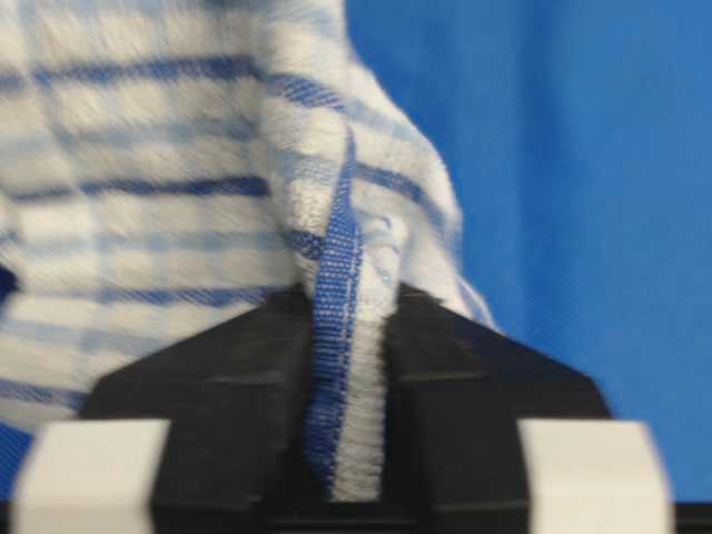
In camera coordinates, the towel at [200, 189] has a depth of 17.5 cm.
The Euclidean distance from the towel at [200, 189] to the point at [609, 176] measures 10.7 cm.
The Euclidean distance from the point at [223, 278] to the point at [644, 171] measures 11.4 cm.
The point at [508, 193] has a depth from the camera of 18.6 cm.
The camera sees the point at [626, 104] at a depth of 19.1 cm.
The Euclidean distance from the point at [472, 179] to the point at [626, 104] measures 4.8 cm.
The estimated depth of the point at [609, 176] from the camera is 18.8 cm.
